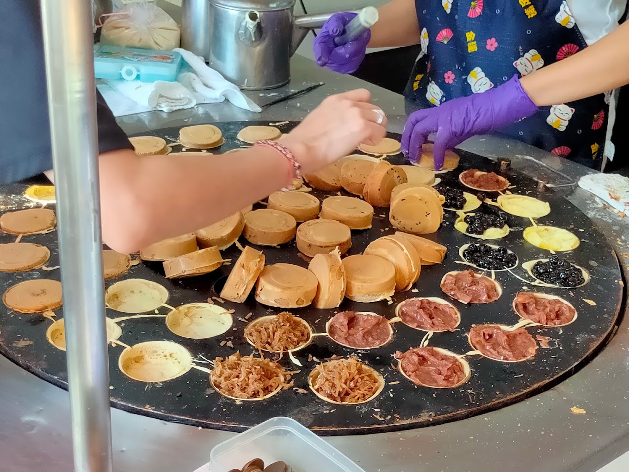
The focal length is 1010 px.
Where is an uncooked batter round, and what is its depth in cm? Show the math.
Pixel: (60, 333)
Endpoints: (46, 335), (121, 330)
Span in pixels = √((121 - 46)² + (335 - 330)²) = 75 px
True span ≈ 8.5 cm
Depth = focal length × true span / span in pixels = 1010 × 8.5 / 75 = 114.5 cm
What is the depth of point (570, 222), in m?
1.397
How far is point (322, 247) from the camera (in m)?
1.302
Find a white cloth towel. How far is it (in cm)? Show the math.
Pixel: (174, 92)
Endpoints: (103, 96), (237, 87)
Span in pixels = √((237 - 103)² + (96 - 87)²) = 134 px
True span ≈ 22.4 cm
Depth = focal length × true span / span in pixels = 1010 × 22.4 / 134 = 168.8 cm
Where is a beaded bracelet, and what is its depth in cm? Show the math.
Pixel: (291, 162)
Endpoints: (267, 139), (300, 185)
Span in pixels = √((300 - 267)² + (185 - 139)²) = 57 px
True span ≈ 6.0 cm
Depth = focal length × true span / span in pixels = 1010 × 6.0 / 57 = 106.3 cm
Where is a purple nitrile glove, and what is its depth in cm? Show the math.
Pixel: (465, 120)
Endpoints: (402, 143), (527, 96)
Span in pixels = √((527 - 402)² + (143 - 96)²) = 134 px
True span ≈ 20.2 cm
Depth = focal length × true span / span in pixels = 1010 × 20.2 / 134 = 152.3 cm
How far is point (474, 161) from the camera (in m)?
1.555
